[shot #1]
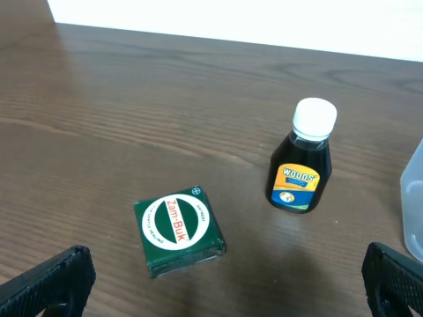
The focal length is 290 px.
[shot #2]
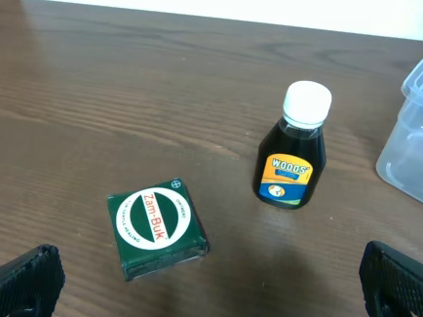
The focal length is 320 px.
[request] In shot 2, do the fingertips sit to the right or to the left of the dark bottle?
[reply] Left
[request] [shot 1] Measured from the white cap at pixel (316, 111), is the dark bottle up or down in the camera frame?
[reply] Down
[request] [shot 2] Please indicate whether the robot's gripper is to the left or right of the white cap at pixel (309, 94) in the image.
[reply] Left
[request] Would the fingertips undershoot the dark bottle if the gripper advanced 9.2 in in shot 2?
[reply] No
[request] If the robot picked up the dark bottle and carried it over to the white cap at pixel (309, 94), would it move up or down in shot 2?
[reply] Up
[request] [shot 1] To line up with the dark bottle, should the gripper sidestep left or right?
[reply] Right
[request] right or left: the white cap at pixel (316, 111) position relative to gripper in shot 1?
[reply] Right
